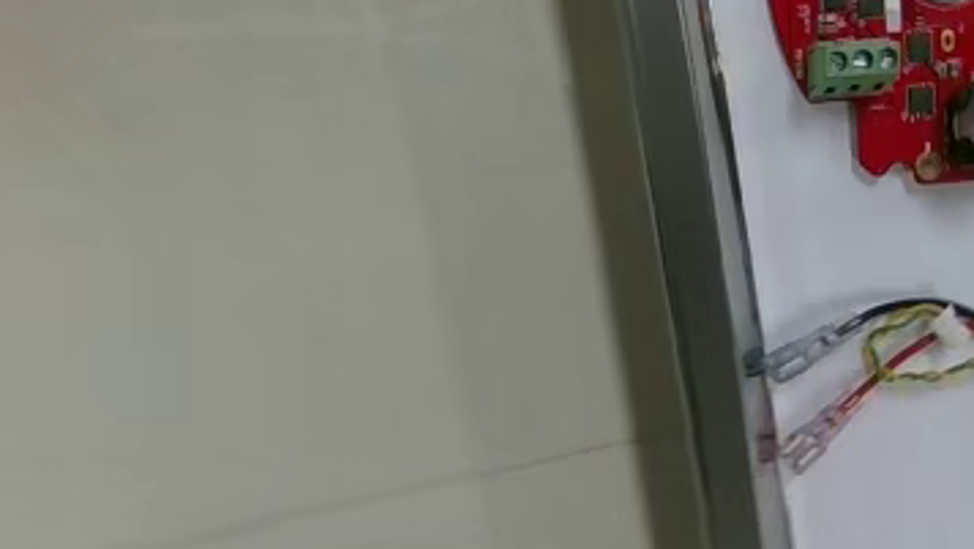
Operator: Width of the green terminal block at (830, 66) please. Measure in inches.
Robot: 0.4 inches
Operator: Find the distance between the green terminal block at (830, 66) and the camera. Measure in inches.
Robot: 8.9 inches
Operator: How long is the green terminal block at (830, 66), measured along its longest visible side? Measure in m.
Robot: 0.020 metres
